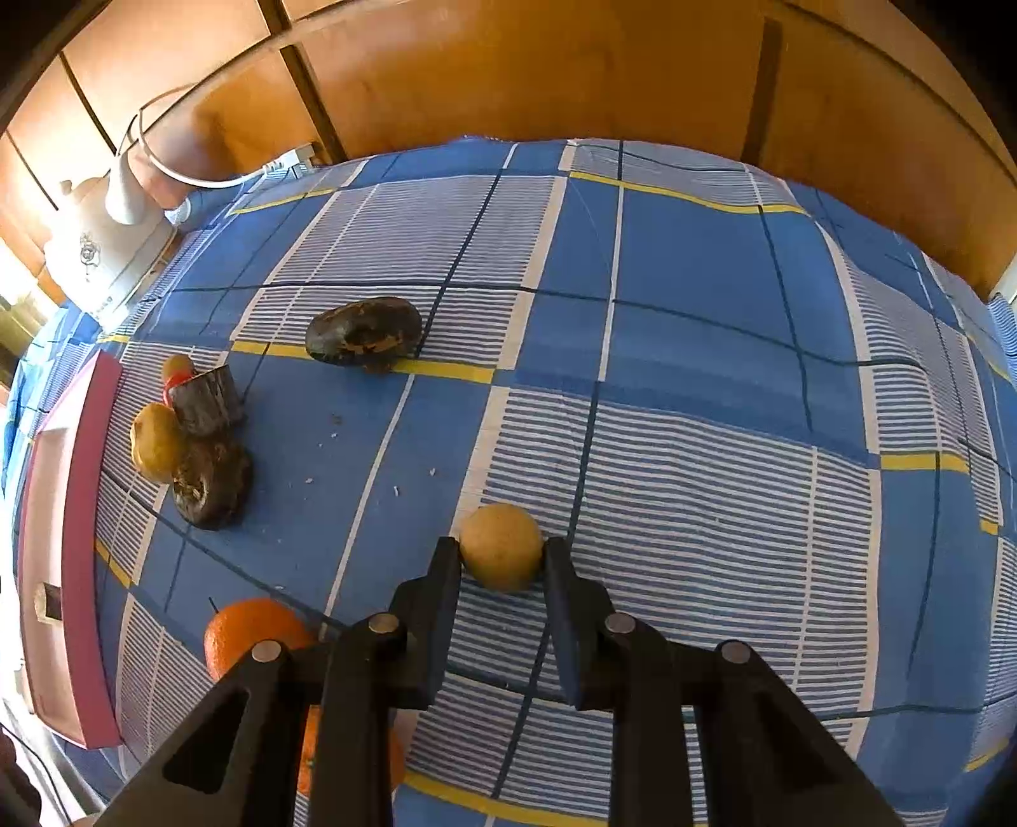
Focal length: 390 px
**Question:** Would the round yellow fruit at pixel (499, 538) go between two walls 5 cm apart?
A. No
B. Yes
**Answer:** B

